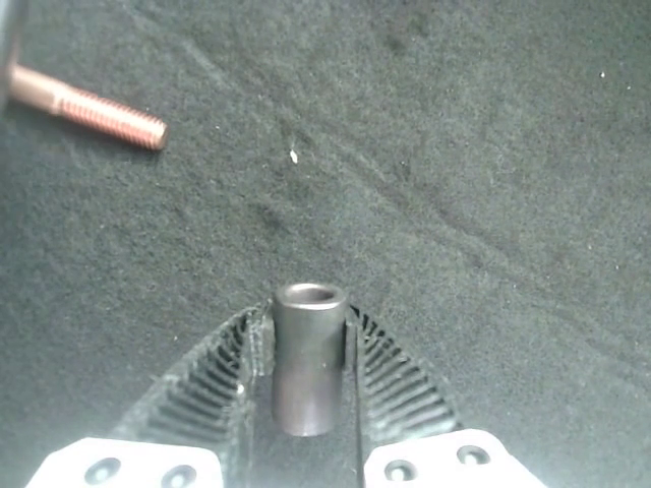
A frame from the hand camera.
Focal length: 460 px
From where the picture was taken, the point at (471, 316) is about 6.2 inches away.
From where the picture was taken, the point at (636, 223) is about 6.6 inches away.
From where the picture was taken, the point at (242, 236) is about 5.7 inches away.
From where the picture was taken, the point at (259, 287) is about 5.7 inches away.
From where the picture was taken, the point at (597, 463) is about 6.4 inches away.
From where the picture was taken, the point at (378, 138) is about 6.0 inches away.
